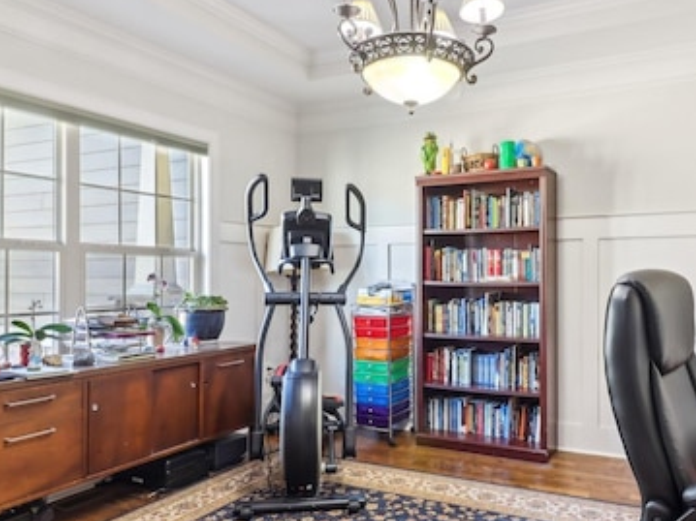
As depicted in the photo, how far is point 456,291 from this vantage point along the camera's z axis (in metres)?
4.02

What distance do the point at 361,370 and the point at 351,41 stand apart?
2.38 meters

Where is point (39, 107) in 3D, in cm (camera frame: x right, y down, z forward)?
(-152, -76, 313)

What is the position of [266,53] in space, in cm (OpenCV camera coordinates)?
(-49, -129, 377)

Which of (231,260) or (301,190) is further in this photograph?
(231,260)

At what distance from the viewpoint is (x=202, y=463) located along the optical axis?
10.7ft

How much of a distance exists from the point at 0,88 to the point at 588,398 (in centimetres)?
361

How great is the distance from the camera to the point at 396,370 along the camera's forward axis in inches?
158

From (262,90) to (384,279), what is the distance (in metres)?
1.65

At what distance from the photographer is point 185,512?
2769 mm

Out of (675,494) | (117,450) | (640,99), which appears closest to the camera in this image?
(675,494)

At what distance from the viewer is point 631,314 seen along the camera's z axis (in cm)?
124

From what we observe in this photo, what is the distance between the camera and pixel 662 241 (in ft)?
10.7

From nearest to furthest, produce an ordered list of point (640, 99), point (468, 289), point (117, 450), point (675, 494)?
point (675, 494) < point (117, 450) < point (640, 99) < point (468, 289)

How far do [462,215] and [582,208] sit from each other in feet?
2.54

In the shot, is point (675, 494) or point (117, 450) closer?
point (675, 494)

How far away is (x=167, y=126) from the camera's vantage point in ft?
12.2

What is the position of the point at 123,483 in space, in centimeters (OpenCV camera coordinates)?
(-120, 121, 320)

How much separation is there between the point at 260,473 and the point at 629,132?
300 centimetres

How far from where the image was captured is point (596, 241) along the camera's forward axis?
347 cm

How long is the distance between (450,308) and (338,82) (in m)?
1.77

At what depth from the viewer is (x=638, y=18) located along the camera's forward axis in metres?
3.05

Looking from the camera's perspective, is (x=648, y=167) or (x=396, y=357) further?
(x=396, y=357)
